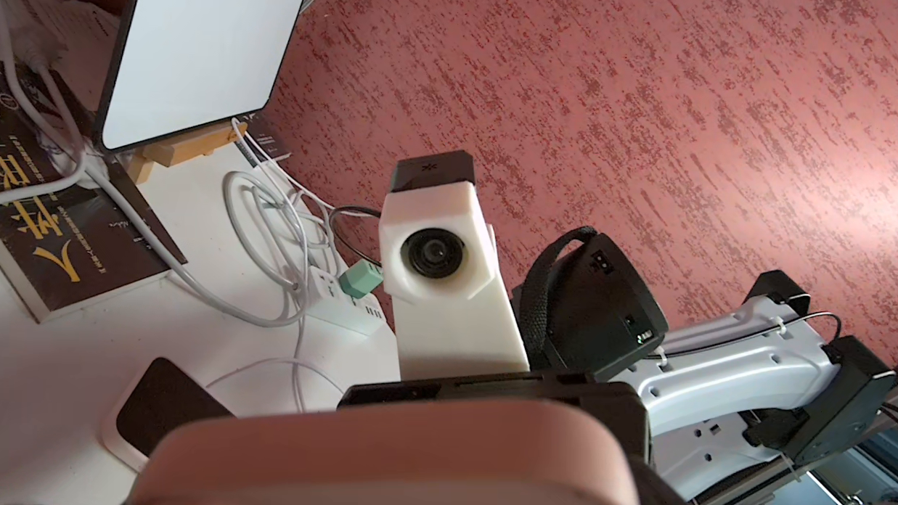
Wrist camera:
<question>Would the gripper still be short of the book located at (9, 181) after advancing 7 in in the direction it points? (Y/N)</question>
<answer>Y</answer>
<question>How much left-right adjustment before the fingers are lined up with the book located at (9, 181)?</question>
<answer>Left: 10.6 in</answer>
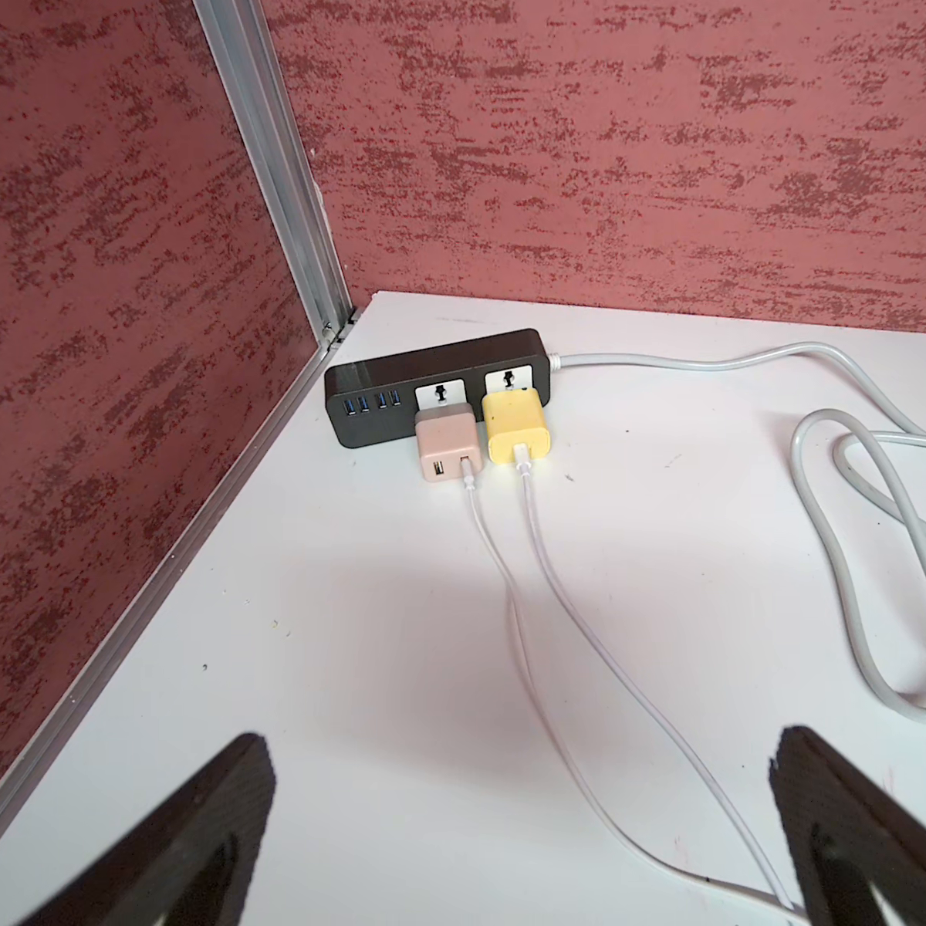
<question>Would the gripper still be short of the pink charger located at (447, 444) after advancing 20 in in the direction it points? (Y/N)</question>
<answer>N</answer>
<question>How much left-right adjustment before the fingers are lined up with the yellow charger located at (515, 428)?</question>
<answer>Left: 0.2 in</answer>
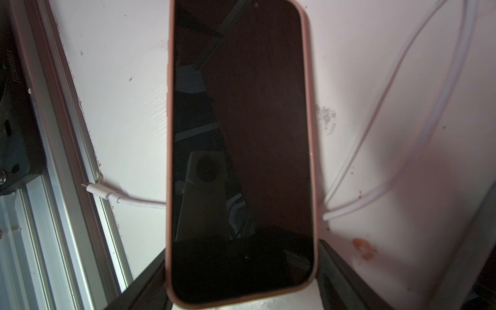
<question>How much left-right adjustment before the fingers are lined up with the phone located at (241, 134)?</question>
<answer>Left: 0.1 in</answer>
